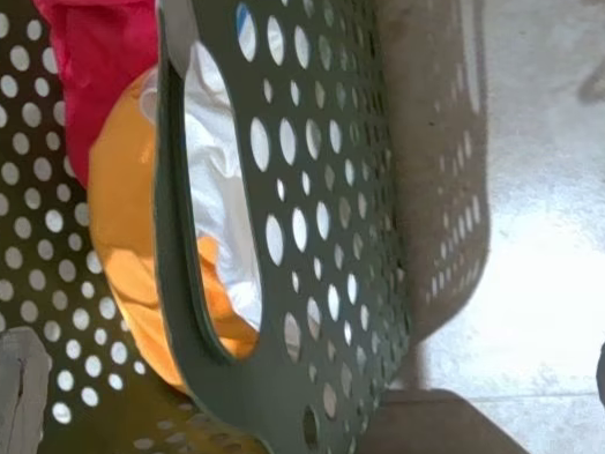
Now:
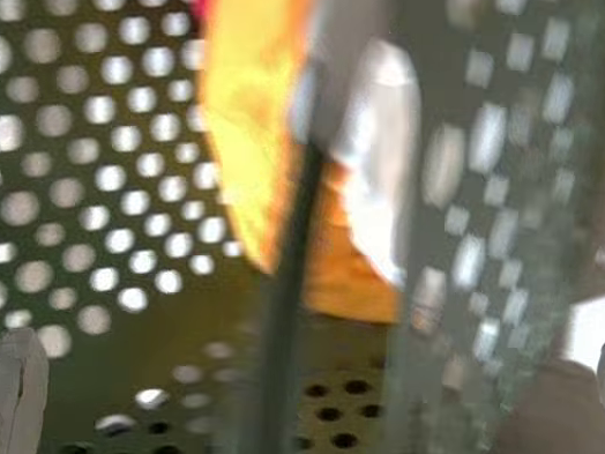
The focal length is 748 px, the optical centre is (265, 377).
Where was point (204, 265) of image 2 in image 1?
[118, 381]
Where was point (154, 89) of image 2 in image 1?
[53, 242]
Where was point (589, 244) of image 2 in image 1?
[416, 289]
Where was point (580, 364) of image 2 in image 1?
[445, 391]
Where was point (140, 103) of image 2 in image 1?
[44, 252]
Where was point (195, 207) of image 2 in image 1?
[102, 334]
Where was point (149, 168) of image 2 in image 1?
[59, 303]
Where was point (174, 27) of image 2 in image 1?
[64, 195]
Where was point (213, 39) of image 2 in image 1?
[94, 193]
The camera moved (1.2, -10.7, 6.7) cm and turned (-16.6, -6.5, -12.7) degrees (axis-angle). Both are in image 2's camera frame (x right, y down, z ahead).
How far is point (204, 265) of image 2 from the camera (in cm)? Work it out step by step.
Match in image 1: (118, 381)
Lens distortion: small
With the camera's turn undone = (118, 381) rotated by (16.6, 6.5, 12.7) degrees = (227, 137)
Disparity in y = 137 - 265 = -128 px
Pixels from centre = 137 - 377 = -240 px
Depth = (focal length × move down - pixels from centre × move ahead) / disparity = (748 × (-10.7) - (-240) × 6.7) / (-128) = (-8003.6 - (-1608)) / (-128) = -6395.6 / (-128) = 50.0 cm
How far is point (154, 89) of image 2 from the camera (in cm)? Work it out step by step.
Match in image 1: (53, 242)
Lens distortion: small
With the camera's turn undone = (53, 242) rotated by (16.6, 6.5, 12.7) degrees = (187, -33)
Disparity in y = -33 - 89 = -122 px
Pixels from centre = -33 - 377 = -410 px
Depth = (focal length × move down - pixels from centre × move ahead) / disparity = (748 × (-10.7) - (-410) × 6.7) / (-122) = (-8003.6 - (-2747)) / (-122) = -5256.6 / (-122) = 43.1 cm
